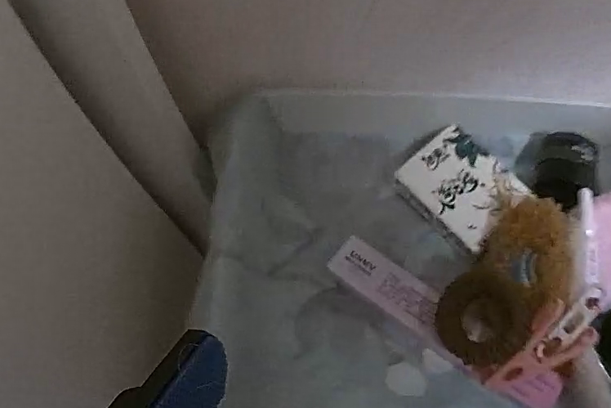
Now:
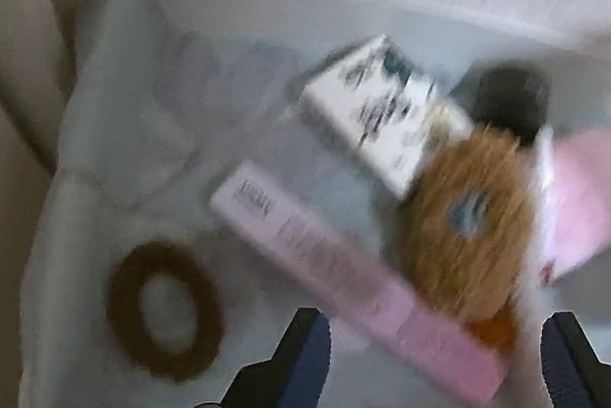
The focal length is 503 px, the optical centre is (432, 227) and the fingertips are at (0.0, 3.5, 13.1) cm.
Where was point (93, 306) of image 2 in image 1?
[248, 348]
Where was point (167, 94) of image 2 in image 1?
[288, 185]
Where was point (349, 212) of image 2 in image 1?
[436, 267]
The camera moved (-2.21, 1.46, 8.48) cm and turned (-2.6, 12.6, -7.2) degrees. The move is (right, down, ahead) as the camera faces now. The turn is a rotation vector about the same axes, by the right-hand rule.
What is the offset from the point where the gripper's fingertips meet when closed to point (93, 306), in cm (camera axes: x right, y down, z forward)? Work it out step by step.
In image 1: (248, 348)
Lens distortion: too large to triangulate
Depth by eye: about 14.7 cm
Right of the camera: about -12.0 cm
Down from the camera: about 2.8 cm
Offset = (right, down, depth) - fingertips = (-12.0, 2.8, 14.7) - (0.0, 3.5, 13.1) = (-12.0, -0.7, 1.6) cm
Is that point where the fingertips would close? no
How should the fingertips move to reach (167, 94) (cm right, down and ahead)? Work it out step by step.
In image 1: (288, 185)
Lens distortion: too large to triangulate
Depth by eye: about 18.5 cm
Right of the camera: about -11.1 cm
Down from the camera: about -5.6 cm
Offset = (right, down, depth) - fingertips = (-11.1, -5.6, 18.5) - (0.0, 3.5, 13.1) = (-11.1, -9.1, 5.4) cm
Is that point where the fingertips would close? no
